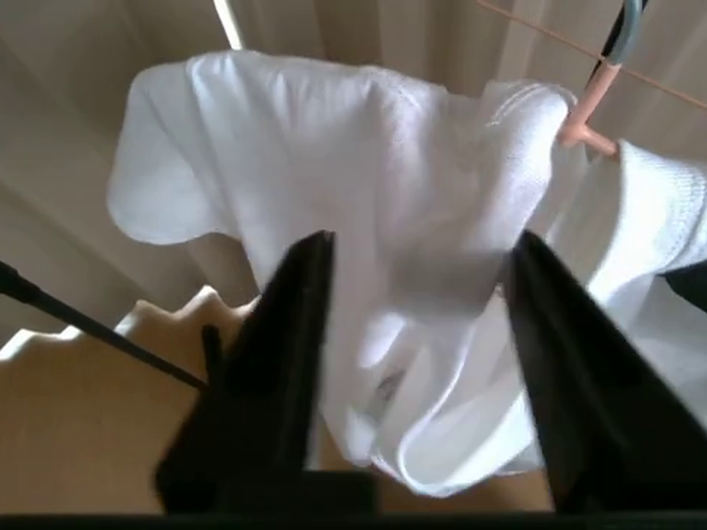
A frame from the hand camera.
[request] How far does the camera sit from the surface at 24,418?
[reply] Roughly 54.9in from the viewpoint.
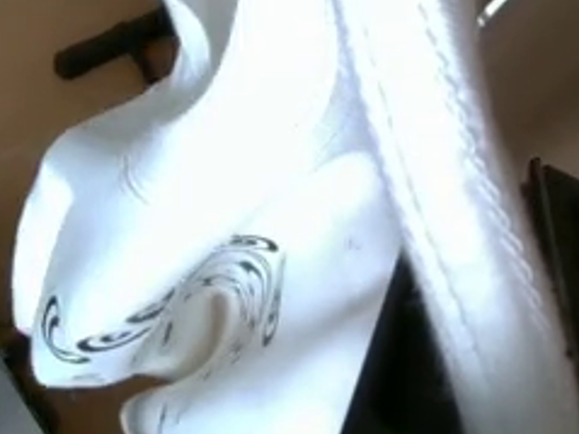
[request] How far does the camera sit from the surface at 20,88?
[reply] Roughly 54.6in from the viewpoint.
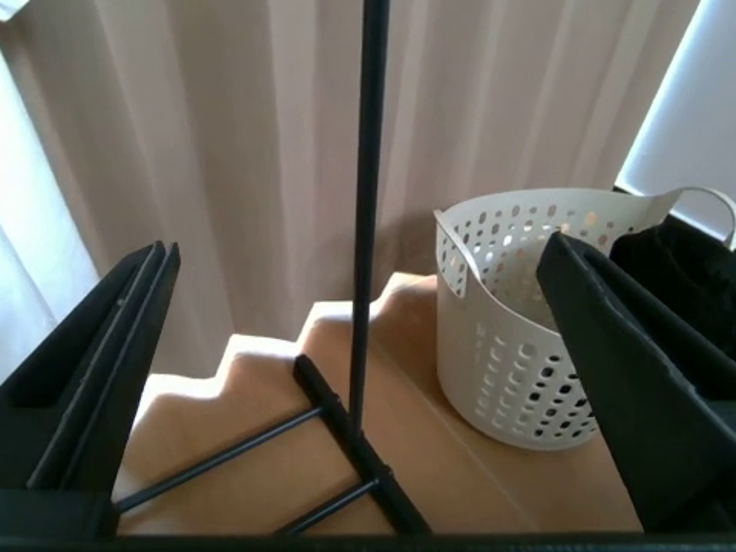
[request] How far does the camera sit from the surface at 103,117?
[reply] Roughly 22.5in from the viewpoint.
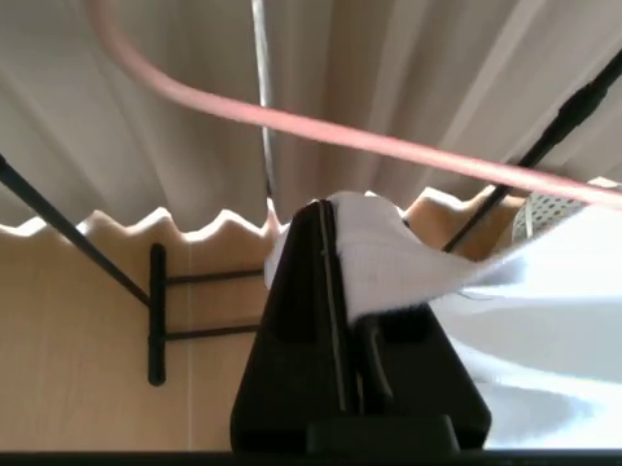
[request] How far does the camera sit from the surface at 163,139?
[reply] Roughly 36.0in from the viewpoint.
